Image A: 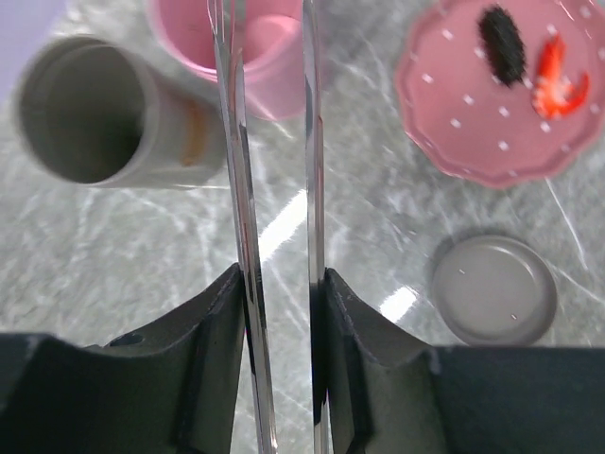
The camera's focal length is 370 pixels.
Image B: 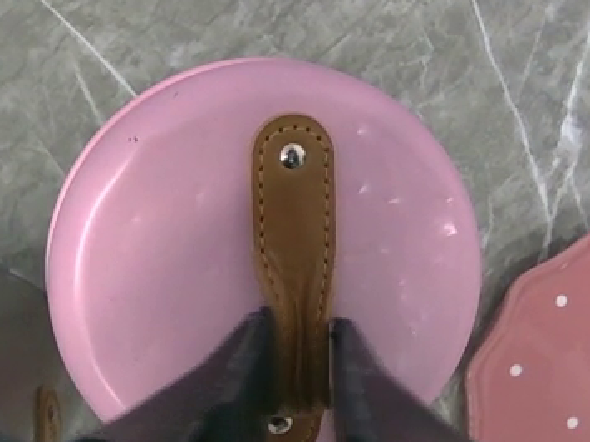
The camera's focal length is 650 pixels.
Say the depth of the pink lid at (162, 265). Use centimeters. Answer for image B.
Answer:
16 cm
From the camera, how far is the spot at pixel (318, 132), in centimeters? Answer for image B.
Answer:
15 cm
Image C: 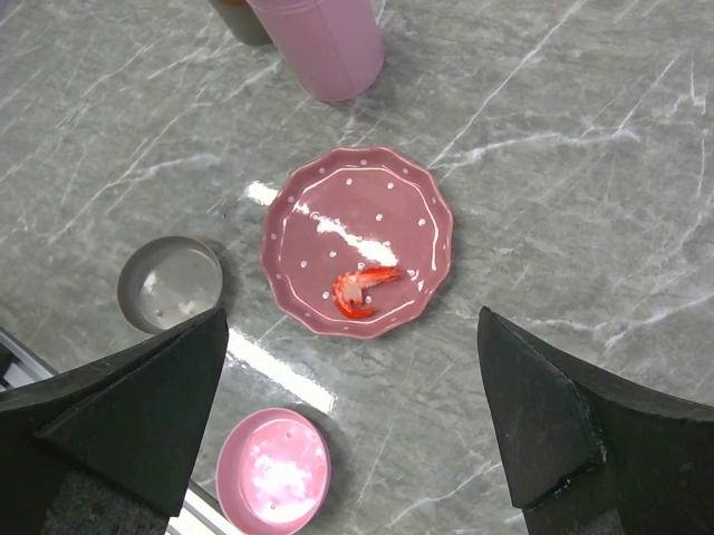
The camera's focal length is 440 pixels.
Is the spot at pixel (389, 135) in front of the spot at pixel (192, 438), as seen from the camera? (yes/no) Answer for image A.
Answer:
no
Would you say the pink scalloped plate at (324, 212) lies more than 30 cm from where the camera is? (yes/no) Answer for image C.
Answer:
yes
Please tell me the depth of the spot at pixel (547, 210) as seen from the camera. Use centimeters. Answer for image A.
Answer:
37 cm
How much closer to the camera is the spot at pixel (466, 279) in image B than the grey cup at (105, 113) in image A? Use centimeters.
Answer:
17 cm
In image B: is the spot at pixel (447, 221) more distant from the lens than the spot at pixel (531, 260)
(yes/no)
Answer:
no
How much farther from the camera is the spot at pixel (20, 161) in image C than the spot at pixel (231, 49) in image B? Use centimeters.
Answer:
27 cm
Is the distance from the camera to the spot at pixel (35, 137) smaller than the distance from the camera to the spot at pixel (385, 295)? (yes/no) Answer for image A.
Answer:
yes
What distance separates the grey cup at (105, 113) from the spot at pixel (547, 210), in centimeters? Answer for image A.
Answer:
43 cm
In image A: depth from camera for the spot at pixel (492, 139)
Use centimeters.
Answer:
36 cm
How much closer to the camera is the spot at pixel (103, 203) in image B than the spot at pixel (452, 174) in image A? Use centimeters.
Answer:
20 cm
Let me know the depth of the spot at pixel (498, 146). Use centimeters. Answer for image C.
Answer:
44 cm
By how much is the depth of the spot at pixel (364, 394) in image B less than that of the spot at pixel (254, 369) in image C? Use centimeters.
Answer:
36 cm
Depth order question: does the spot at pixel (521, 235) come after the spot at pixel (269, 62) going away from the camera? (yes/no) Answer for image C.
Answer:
no
